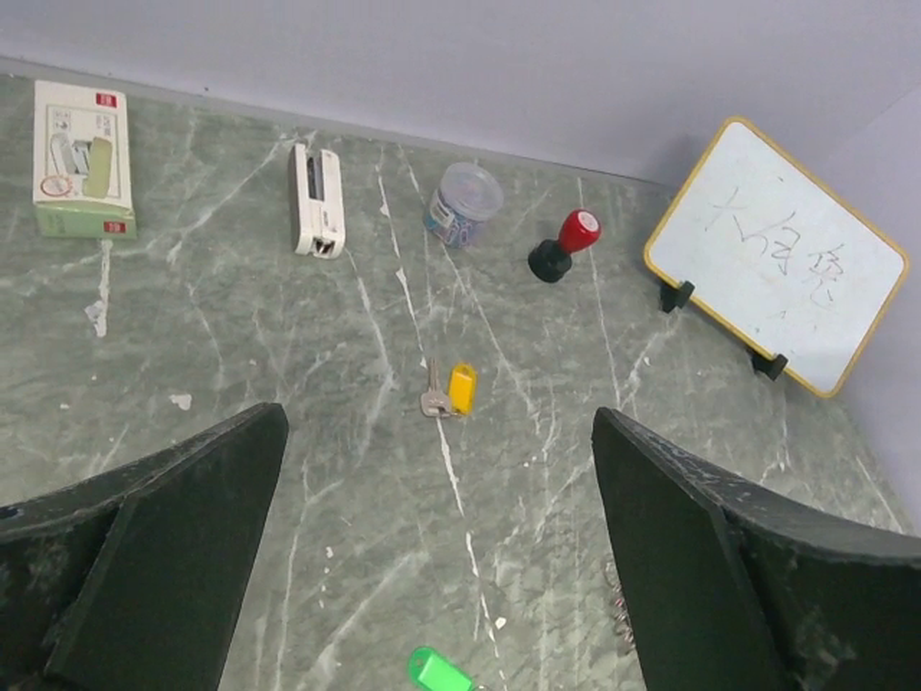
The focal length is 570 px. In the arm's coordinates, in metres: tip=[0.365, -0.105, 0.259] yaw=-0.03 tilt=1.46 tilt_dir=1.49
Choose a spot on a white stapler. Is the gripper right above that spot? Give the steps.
White stapler: pixel (314, 180)
Going straight down, the gripper lands at: (277, 582)
Offset right in the image ≈ -0.033 m, ignoring height (the point only appears right of the landing spot because of the viewpoint)
Offset up in the image ≈ 0.307 m
Image right, in the arm's axes = (cos(yaw), sin(yaw)) = (cos(-0.03), sin(-0.03)) = (1.000, -0.030)
Image up, in the arm's axes = (-sin(yaw), cos(yaw)) = (0.030, 1.000)
Move = offset right × image right + offset up × image up = -0.033 × (1.000, -0.030) + 0.307 × (0.030, 1.000) = (-0.024, 0.308) m
New position = tip + move = (0.365, -0.105) + (-0.024, 0.308) = (0.341, 0.203) m
Length of the move = √((-0.024)² + 0.308²) = 0.309 m
Lined up (within 0.02 m)? 0.309 ≥ 0.02, so no
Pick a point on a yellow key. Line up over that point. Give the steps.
Yellow key: pixel (462, 387)
Going straight down, the gripper lands at: (277, 582)
Offset right in the image ≈ 0.119 m
Offset up in the image ≈ 0.161 m
Image right, in the arm's axes = (cos(yaw), sin(yaw)) = (cos(-0.03), sin(-0.03)) = (1.000, -0.030)
Image up, in the arm's axes = (-sin(yaw), cos(yaw)) = (0.030, 1.000)
Move = offset right × image right + offset up × image up = 0.119 × (1.000, -0.030) + 0.161 × (0.030, 1.000) = (0.124, 0.157) m
New position = tip + move = (0.365, -0.105) + (0.124, 0.157) = (0.489, 0.052) m
Length of the move = √(0.124² + 0.157²) = 0.200 m
Lined up to begin with (within 0.02 m)? 0.200 ≥ 0.02, so no
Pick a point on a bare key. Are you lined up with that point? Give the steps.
Bare key: pixel (433, 402)
Going straight down, the gripper lands at: (277, 582)
Offset right in the image ≈ 0.095 m
Offset up in the image ≈ 0.143 m
Image right, in the arm's axes = (cos(yaw), sin(yaw)) = (cos(-0.03), sin(-0.03)) = (1.000, -0.030)
Image up, in the arm's axes = (-sin(yaw), cos(yaw)) = (0.030, 1.000)
Move = offset right × image right + offset up × image up = 0.095 × (1.000, -0.030) + 0.143 × (0.030, 1.000) = (0.099, 0.140) m
New position = tip + move = (0.365, -0.105) + (0.099, 0.140) = (0.464, 0.035) m
Length of the move = √(0.099² + 0.140²) = 0.171 m
Lined up (within 0.02 m)? 0.171 ≥ 0.02, so no
